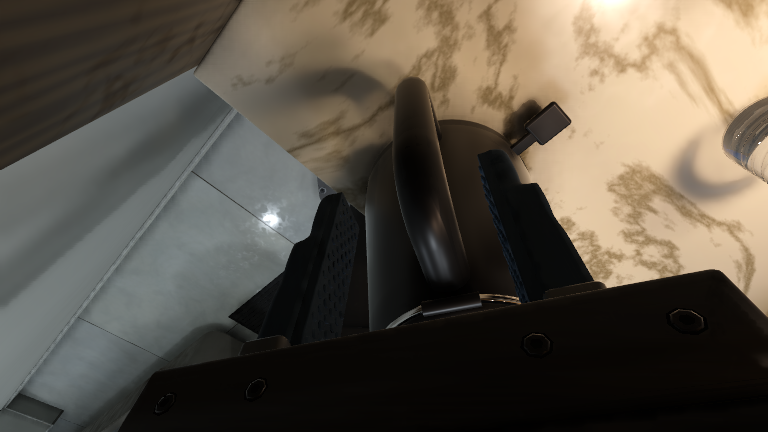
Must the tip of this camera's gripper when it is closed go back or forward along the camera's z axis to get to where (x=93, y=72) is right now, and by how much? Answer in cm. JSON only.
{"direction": "forward", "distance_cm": 1.9}

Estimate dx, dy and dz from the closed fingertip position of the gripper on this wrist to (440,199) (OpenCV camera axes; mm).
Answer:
(13, 2, 11)

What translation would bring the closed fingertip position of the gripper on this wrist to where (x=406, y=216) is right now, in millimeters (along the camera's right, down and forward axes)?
(-2, 10, 17)

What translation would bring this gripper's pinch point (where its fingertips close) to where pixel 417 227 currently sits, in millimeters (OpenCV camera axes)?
(3, 14, 14)

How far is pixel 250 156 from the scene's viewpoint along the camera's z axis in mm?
1327

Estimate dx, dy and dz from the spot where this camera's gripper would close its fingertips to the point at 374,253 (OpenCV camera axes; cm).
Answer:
(-1.9, 3.5, 10.7)

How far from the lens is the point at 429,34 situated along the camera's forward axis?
0.294 m

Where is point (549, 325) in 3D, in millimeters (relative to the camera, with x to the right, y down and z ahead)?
(27, 18, 60)

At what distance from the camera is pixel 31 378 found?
88.76 inches

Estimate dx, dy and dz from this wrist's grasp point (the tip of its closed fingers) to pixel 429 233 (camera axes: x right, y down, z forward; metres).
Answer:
(0.008, 0.017, 0.013)

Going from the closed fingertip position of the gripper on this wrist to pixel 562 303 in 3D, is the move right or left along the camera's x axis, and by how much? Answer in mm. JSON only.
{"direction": "right", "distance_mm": 18}

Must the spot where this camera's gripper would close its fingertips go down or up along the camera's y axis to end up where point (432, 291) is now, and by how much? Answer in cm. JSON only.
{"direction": "down", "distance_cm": 4.9}

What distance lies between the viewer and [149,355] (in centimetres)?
205.7

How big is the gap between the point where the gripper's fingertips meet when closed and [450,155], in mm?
138

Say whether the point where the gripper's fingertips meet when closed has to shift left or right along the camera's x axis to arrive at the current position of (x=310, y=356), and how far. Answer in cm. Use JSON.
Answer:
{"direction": "left", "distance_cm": 2.6}

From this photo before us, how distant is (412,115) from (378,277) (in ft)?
0.337

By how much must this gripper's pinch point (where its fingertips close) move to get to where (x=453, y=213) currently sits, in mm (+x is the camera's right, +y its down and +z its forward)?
(20, 8, 18)

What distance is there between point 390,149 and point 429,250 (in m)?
0.177

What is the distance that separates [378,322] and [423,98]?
5.23 inches

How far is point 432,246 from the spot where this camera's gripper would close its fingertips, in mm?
30
